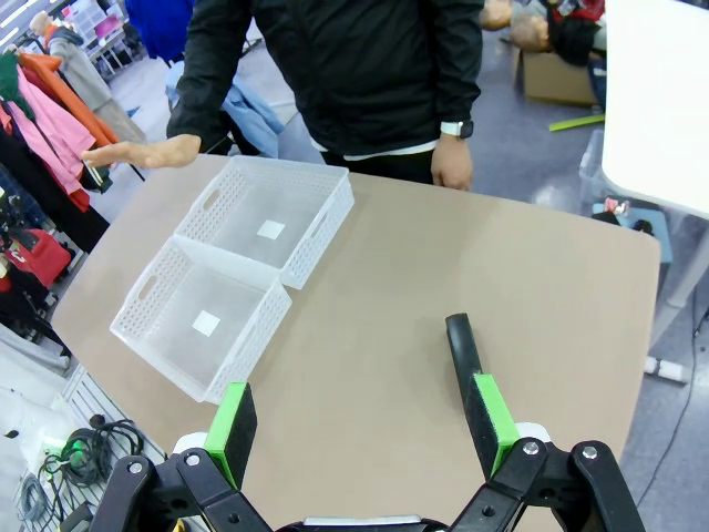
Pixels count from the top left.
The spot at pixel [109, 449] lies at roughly 28.9 in from the camera.
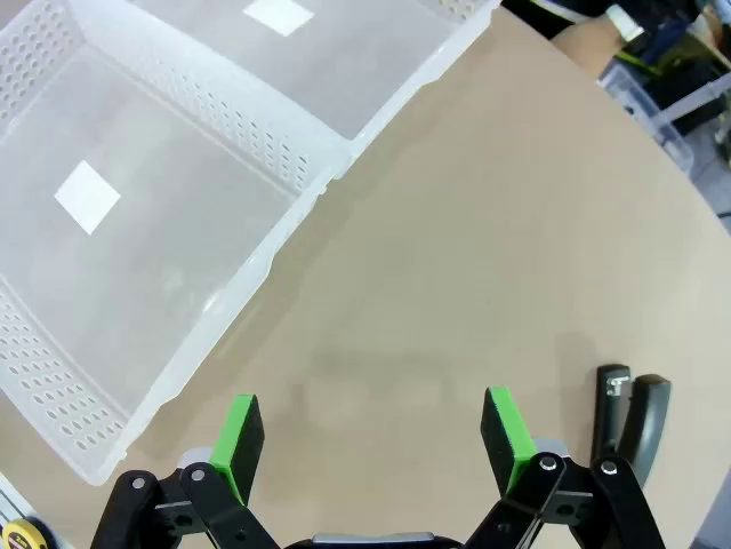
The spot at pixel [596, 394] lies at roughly 11.0 in from the camera.
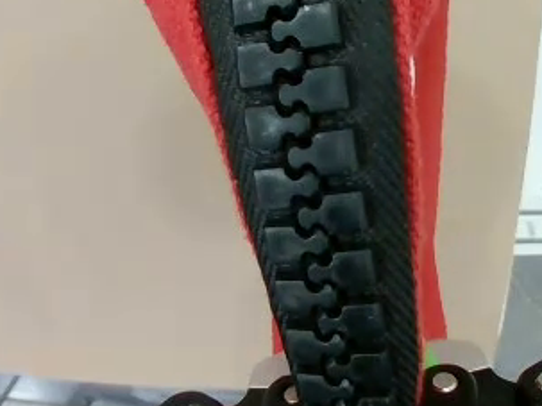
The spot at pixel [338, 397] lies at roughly 3.5 in from the camera.
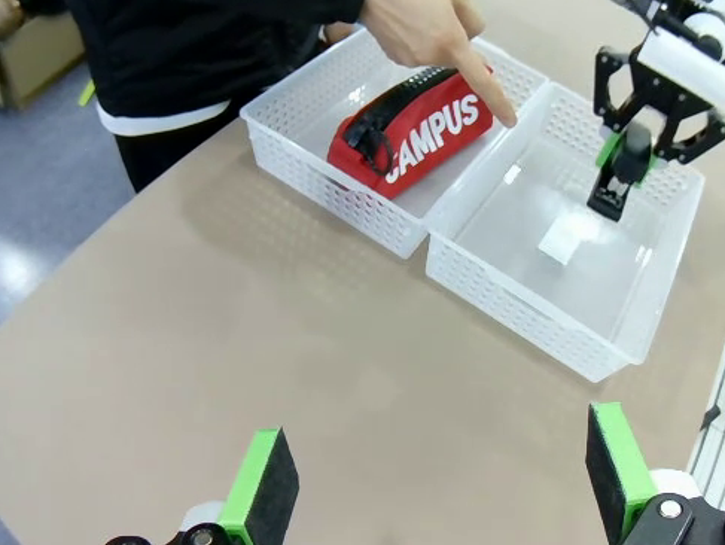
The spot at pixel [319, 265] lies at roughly 19.9 in from the camera.
